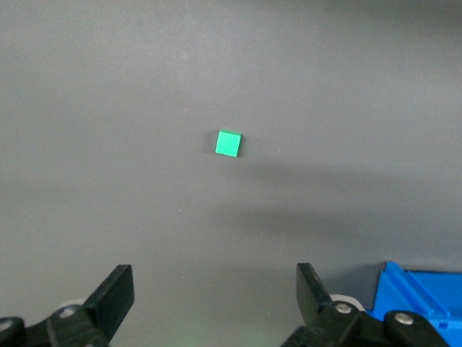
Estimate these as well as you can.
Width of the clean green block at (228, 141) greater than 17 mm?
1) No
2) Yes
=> 2) Yes
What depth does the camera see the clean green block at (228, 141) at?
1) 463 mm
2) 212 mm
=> 1) 463 mm
